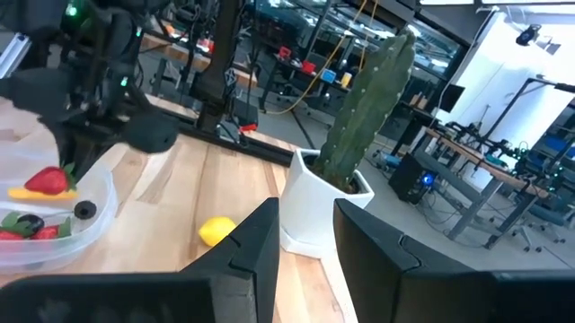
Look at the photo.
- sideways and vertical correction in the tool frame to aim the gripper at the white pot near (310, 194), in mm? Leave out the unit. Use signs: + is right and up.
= (25, -145)
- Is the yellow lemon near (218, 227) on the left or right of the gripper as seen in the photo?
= left
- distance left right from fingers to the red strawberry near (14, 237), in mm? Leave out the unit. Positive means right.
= -270
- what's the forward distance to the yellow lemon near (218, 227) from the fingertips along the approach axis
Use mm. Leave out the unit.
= 240
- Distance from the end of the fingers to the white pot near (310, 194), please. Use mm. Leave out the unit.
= 331
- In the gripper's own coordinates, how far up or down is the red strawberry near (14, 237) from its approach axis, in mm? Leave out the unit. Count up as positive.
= -111
